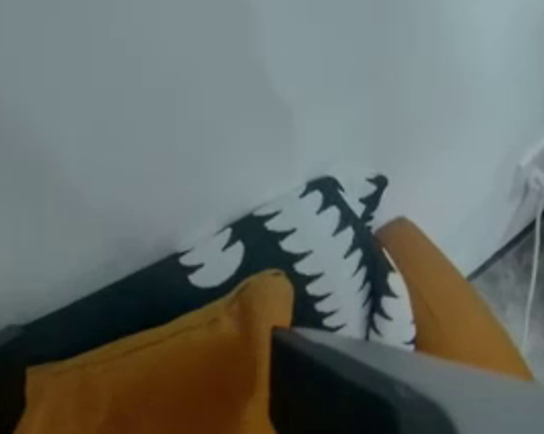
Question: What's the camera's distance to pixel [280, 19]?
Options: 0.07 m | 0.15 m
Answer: 0.15 m

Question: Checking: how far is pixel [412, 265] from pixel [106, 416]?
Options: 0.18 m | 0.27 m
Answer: 0.27 m

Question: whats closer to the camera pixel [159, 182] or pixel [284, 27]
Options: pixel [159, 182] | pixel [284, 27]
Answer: pixel [284, 27]

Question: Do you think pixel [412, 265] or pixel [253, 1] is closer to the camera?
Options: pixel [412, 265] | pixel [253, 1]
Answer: pixel [253, 1]

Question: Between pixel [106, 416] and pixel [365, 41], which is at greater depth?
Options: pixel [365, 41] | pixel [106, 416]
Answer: pixel [365, 41]

